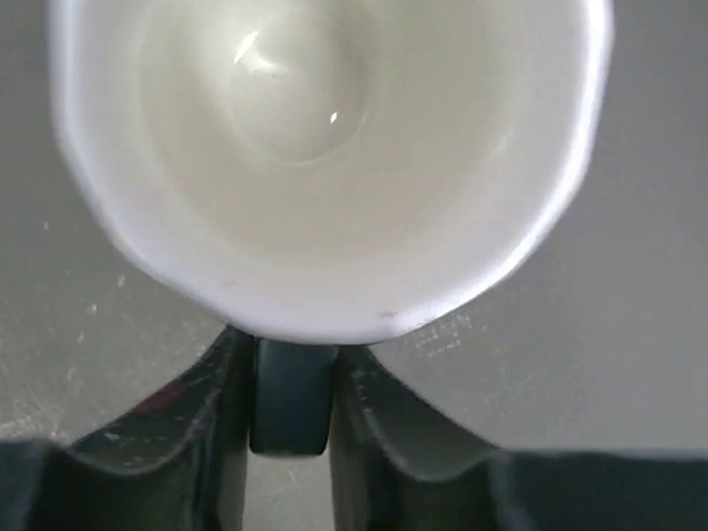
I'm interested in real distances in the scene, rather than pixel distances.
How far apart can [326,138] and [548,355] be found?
0.402ft

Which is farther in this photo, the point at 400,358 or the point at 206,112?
the point at 400,358

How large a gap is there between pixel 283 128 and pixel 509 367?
0.12m

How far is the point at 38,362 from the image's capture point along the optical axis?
200 mm

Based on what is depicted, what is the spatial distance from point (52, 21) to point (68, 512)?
0.19 m

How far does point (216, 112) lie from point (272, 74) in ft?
0.07

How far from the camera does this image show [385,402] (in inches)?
3.67

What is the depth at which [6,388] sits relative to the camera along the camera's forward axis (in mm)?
200

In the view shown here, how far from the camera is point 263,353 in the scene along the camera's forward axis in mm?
118

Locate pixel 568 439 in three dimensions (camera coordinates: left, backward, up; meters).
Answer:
(-0.085, -0.243, -0.069)

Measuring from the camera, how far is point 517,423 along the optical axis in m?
0.24

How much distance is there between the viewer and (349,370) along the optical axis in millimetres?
108

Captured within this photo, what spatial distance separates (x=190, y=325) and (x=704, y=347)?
199 mm

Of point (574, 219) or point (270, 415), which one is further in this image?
point (574, 219)

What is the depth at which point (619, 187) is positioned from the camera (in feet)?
0.72

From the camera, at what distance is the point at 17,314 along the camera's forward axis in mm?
195

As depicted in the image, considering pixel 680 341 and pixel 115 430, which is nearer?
pixel 115 430

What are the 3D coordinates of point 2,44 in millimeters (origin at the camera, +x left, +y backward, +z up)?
(111, -175, 70)

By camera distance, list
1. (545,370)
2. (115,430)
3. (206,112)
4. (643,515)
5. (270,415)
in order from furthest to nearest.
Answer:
(545,370)
(206,112)
(270,415)
(115,430)
(643,515)

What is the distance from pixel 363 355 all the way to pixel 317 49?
0.10m

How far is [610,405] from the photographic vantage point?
0.24 m

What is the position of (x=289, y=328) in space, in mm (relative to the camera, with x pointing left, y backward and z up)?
(11, -99, -11)

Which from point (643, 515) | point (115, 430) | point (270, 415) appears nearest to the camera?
point (643, 515)
